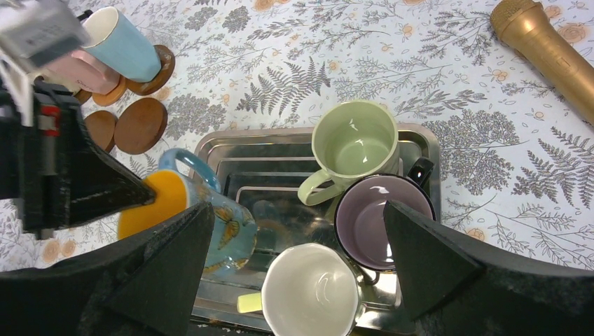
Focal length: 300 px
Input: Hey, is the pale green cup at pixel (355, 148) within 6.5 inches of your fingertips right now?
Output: no
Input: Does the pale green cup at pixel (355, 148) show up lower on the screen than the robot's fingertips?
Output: no
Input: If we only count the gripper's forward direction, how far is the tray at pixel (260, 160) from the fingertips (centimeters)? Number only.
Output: 21.2
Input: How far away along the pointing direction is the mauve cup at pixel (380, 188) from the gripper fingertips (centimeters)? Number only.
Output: 9.3
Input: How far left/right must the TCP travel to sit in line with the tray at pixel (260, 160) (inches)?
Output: left 2.2
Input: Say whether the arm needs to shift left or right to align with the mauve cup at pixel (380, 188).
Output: right
